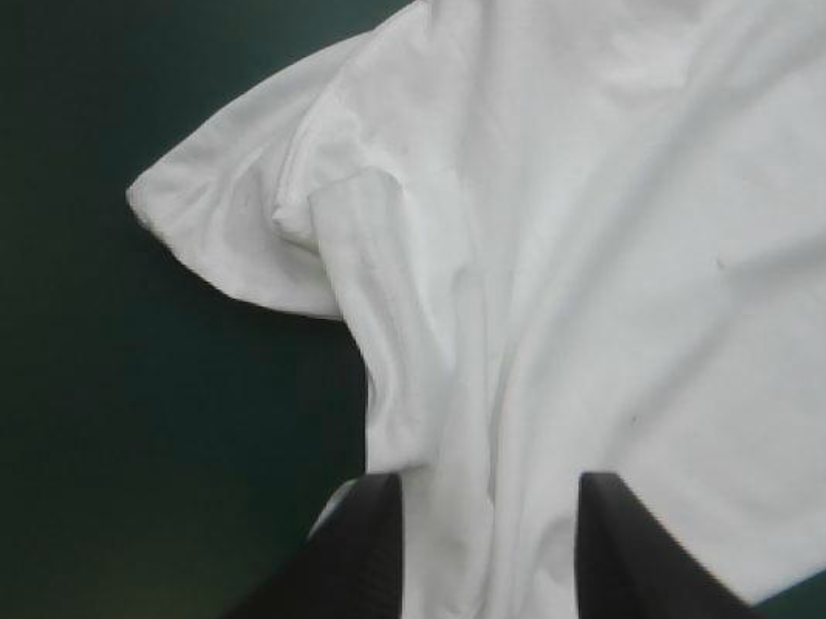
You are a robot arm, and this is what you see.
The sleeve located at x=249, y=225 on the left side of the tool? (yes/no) yes
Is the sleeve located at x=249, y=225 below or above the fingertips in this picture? above
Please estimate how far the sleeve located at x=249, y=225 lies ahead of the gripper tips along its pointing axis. 8.2 inches
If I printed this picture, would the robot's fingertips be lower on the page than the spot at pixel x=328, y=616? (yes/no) no
